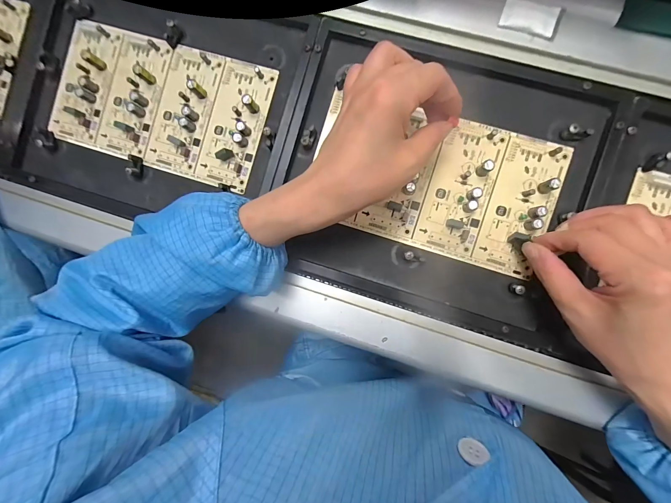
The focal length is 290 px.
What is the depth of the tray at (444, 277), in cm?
27.0
